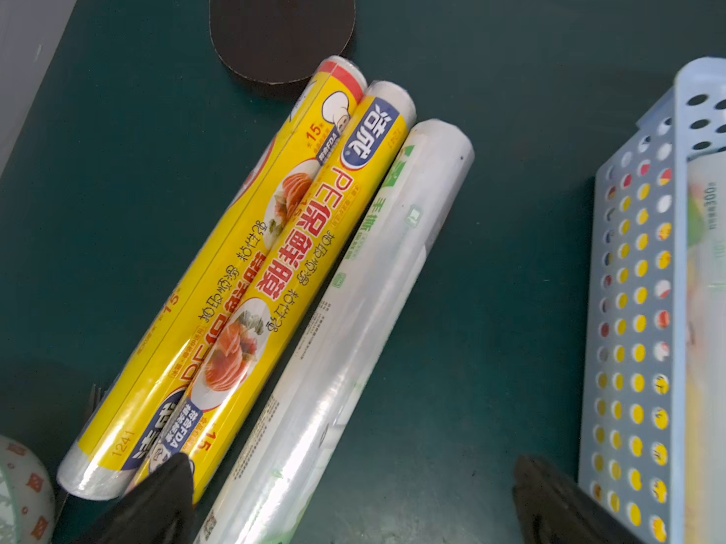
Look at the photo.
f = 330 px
(1) What is the slim white cylindrical plastic-wrap roll at (242, 540)'s position relative to the fingertips, in the tool frame?
Solution: left: 0.060 meters / down: 0.100 meters / forward: 0.036 meters
